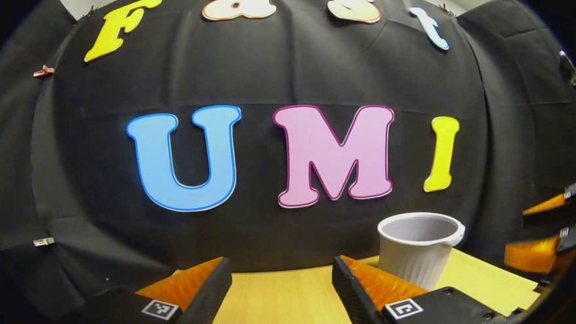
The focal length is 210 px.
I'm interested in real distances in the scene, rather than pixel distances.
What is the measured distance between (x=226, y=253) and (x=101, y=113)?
0.696 meters

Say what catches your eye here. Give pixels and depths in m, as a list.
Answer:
- wooden desktop (278, 312): 0.452 m

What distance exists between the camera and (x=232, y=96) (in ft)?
1.817

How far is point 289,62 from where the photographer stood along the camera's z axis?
22.24 inches

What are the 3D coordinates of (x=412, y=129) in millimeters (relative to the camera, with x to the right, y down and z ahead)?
(430, -127, 630)

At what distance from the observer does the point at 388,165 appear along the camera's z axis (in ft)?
2.061

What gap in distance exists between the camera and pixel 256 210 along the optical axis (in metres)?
0.606

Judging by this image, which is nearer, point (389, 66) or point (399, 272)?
point (399, 272)

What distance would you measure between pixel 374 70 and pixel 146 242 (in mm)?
1034

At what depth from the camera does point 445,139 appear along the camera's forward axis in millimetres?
656

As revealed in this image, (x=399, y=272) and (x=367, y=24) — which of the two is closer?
(x=399, y=272)

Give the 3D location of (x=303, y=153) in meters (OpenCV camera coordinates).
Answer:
(0.043, -0.029, 0.597)

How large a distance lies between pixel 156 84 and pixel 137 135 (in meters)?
0.186

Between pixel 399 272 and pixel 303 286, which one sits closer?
pixel 399 272

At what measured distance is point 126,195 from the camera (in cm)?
53.6

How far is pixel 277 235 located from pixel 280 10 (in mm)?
861

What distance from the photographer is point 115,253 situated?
21.27 inches

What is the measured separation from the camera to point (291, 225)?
2.055ft
